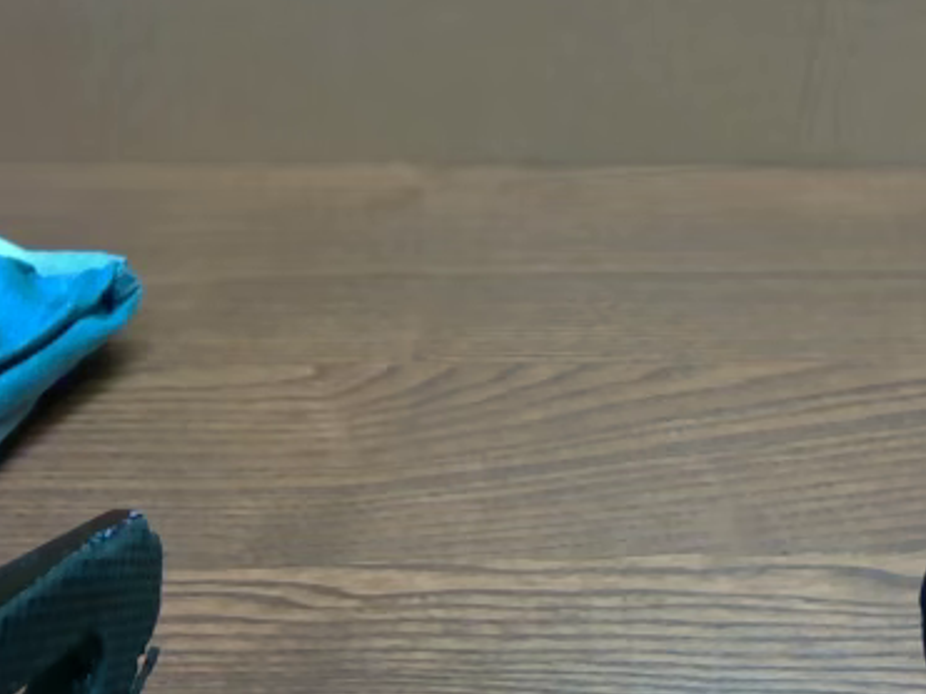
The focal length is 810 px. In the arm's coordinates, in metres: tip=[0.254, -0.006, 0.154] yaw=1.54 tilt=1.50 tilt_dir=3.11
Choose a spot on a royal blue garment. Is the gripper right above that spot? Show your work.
Royal blue garment: pixel (56, 305)
Where the gripper would land: below the image
Error right in the image ≈ -0.213 m
Error up in the image ≈ 0.234 m
Image right, in the arm's axes = (cos(yaw), sin(yaw)) = (cos(1.54), sin(1.54)) = (0.031, 1.000)
Image up, in the arm's axes = (-sin(yaw), cos(yaw)) = (-1.000, 0.031)
Move = error right × image right + error up × image up = -0.213 × (0.031, 1.000) + 0.234 × (-1.000, 0.031) = (-0.241, -0.206) m
Target = tip + move = (0.254, -0.006) + (-0.241, -0.206) = (0.013, -0.212) m
Distance to move = √((-0.241)² + (-0.206)²) = 0.317 m
Lined up (within 0.02 m)? 0.317 ≥ 0.02, so no
